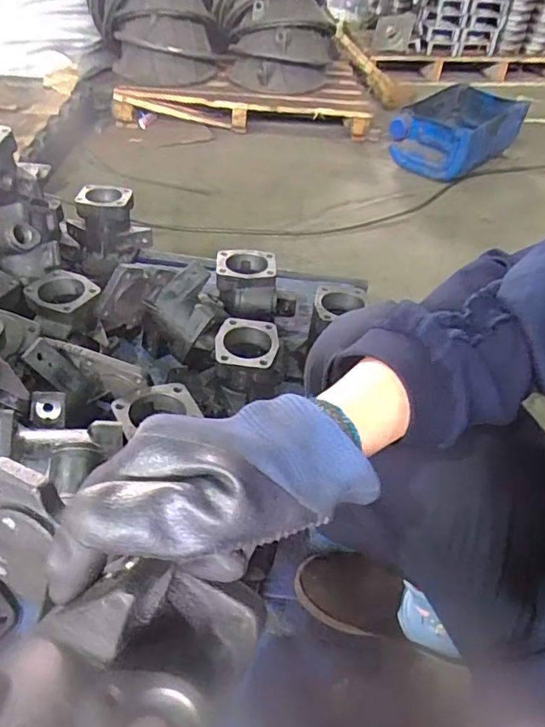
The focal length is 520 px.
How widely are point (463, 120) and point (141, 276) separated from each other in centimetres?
153.2

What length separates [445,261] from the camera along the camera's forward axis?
4.612 ft

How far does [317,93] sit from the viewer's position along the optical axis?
191.2cm

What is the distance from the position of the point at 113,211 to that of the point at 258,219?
0.610m

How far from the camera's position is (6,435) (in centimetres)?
53.3

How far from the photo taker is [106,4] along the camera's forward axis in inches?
76.80

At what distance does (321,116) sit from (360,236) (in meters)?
0.638

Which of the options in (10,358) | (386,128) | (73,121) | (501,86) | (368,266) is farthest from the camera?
(501,86)

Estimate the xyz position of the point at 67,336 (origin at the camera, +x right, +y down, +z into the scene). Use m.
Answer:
(-0.327, -0.042, 0.810)

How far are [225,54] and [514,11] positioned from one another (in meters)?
1.094

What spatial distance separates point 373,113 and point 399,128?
0.134 metres

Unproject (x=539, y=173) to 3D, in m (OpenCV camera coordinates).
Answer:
(0.861, -0.607, 1.779)

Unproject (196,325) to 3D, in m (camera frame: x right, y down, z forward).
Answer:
(-0.125, -0.060, 0.840)

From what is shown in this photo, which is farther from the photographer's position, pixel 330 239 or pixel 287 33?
pixel 287 33

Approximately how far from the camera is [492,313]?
290mm

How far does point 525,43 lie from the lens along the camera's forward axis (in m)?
2.181

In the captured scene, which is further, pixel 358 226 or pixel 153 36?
pixel 153 36

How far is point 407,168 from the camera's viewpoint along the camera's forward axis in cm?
176.1

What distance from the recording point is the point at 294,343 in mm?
947

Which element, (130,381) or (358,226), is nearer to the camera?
(130,381)

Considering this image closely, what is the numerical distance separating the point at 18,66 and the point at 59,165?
2.320ft

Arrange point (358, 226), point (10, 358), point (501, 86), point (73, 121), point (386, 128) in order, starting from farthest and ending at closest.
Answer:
point (501, 86) > point (386, 128) > point (73, 121) > point (358, 226) > point (10, 358)

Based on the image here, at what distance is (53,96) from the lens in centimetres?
176.1
